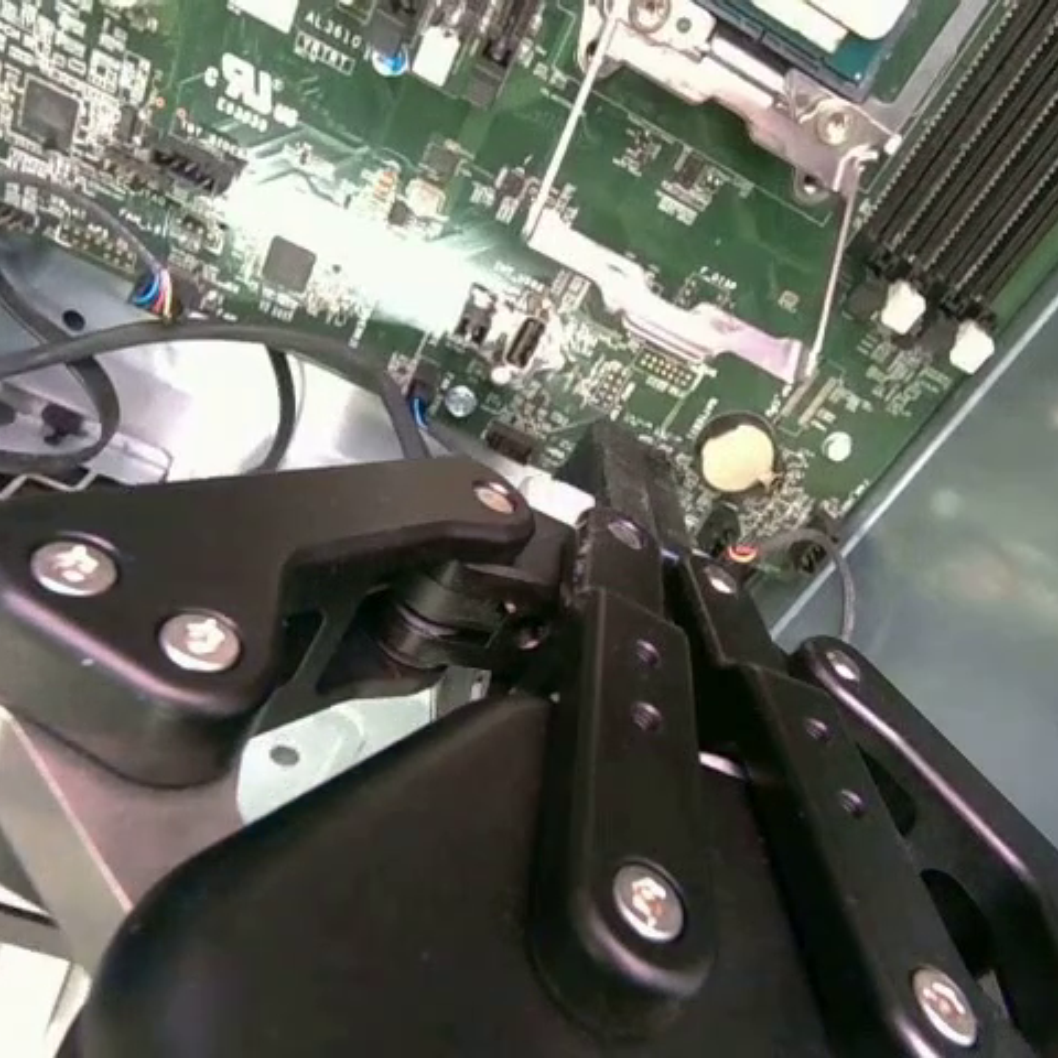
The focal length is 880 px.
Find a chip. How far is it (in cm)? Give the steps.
Location: (47, 111)
Edge pixels: (22, 108), (76, 121)
Apparent size = sqrt((76 - 22)^2 + (121 - 108)^2) = 56 px
Actual size: about 1.2 cm
Depth = focal length * actual size / apparent size = 880 * 1.2 / 56 = 18.9 cm
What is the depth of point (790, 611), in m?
0.26
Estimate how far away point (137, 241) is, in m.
0.19
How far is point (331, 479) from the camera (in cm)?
9.9
